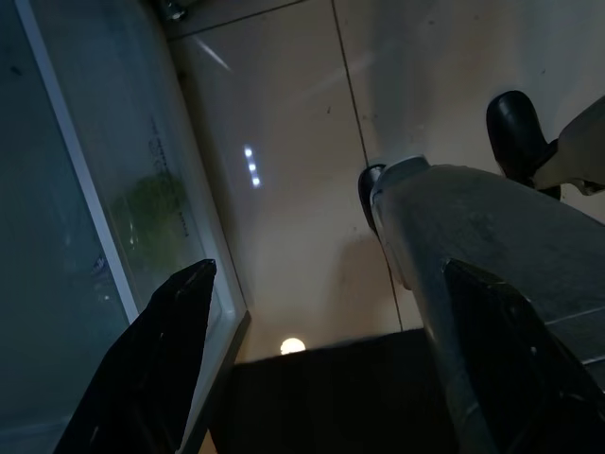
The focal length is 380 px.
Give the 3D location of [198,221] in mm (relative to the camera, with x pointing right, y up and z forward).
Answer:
(-146, 8, 536)

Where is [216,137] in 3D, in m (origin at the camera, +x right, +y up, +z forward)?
(-0.132, 0.138, 0.583)

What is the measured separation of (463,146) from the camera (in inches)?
23.08

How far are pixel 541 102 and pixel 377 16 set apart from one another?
0.276 metres

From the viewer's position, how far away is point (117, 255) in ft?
1.033

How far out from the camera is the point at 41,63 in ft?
0.907

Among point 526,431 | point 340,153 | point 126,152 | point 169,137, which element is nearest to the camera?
point 526,431

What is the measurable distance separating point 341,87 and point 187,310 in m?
0.549

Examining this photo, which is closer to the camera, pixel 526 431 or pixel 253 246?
pixel 526 431

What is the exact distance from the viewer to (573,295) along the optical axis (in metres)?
0.105

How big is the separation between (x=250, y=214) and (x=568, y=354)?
0.561 metres

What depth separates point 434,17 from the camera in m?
0.550

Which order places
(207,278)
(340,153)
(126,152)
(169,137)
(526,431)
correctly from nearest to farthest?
1. (526,431)
2. (207,278)
3. (126,152)
4. (169,137)
5. (340,153)

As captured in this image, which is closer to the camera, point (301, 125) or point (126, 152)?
point (126, 152)

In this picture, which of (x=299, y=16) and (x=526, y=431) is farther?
(x=299, y=16)

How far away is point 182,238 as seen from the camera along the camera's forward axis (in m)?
0.480

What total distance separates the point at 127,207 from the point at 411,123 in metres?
0.429

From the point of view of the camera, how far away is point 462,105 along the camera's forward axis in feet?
1.879

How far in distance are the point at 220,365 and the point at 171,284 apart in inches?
14.83

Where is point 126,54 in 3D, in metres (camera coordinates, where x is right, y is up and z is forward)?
(-0.196, 0.193, 0.419)

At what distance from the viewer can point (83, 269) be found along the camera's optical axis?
49.9cm

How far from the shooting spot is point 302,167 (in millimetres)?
603

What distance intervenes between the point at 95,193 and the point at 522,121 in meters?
0.569
